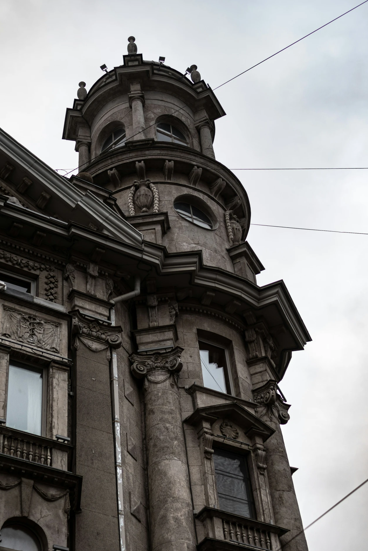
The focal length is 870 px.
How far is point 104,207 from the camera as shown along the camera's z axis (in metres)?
26.4

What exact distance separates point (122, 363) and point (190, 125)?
15944 mm

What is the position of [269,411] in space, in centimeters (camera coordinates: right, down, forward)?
(265, 419, 2706)

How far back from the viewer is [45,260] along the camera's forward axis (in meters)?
25.1

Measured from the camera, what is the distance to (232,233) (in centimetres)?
3244

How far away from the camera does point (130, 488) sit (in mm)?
21849

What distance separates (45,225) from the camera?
24.8 meters

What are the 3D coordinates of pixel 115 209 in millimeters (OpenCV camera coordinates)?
(-2218, -2152, 28387)

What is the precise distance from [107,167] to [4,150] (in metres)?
7.15

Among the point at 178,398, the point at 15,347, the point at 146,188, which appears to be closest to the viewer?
the point at 15,347

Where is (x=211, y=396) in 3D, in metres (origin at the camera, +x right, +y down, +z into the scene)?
(0.82, 3.55, 25.65)

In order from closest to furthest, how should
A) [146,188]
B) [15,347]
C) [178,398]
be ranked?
[15,347] → [178,398] → [146,188]

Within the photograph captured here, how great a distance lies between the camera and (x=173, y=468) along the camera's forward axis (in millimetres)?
23087

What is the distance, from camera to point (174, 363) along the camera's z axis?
83.0ft

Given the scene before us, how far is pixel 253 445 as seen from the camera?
2527 cm

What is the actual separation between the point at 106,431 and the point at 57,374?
75.3 inches

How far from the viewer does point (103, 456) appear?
21311 mm

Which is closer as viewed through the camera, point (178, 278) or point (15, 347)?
point (15, 347)

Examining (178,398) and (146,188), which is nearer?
(178,398)

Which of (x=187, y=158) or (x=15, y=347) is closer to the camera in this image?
(x=15, y=347)

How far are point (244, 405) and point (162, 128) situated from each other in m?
14.9

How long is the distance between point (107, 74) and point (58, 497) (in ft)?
76.8

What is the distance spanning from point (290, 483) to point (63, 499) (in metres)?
8.66
